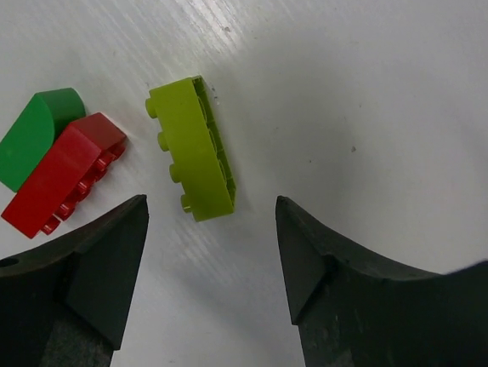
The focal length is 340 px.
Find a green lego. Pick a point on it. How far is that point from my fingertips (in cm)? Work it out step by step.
Where the fingertips would meet: pixel (210, 203), depth ≈ 14.9 cm
Green lego: pixel (190, 134), depth ≈ 14.3 cm
Forward = object depth - fingertip depth = 14.3 - 14.9 = -0.6 cm
Right of the fingertips ≈ -0.8 cm
Down from the fingertips ≈ -3.0 cm
Total distance = √(forward² + right² + down²) = √((-0.6)² + (-0.8)² + (-3.0)²) = 3.2 cm
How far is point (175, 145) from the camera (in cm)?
14.5
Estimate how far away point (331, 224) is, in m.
0.184
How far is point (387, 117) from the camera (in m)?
0.165
